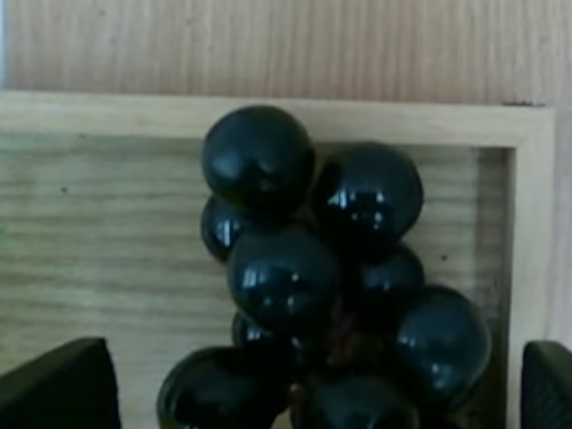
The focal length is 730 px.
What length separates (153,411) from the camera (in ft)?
0.584

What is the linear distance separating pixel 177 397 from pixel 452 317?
0.051m

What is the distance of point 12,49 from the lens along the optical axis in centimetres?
17.9

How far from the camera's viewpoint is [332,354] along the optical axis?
0.454 feet

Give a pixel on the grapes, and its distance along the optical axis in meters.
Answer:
(332, 356), 0.138 meters

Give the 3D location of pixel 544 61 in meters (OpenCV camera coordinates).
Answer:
(0.059, -0.035, 0.159)

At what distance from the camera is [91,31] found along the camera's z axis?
175 mm

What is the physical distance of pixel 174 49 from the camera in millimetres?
172

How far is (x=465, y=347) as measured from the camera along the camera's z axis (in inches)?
5.04

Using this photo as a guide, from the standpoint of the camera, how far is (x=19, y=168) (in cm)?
17.3

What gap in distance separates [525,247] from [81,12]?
0.373 ft

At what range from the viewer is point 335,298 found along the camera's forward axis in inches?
5.24

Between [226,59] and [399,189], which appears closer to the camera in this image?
[399,189]

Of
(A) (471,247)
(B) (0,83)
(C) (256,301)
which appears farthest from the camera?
(B) (0,83)

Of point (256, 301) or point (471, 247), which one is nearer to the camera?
point (256, 301)

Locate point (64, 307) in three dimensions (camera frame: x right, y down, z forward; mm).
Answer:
(-49, 21, 177)

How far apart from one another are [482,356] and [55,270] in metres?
0.099

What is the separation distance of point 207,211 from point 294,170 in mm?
26
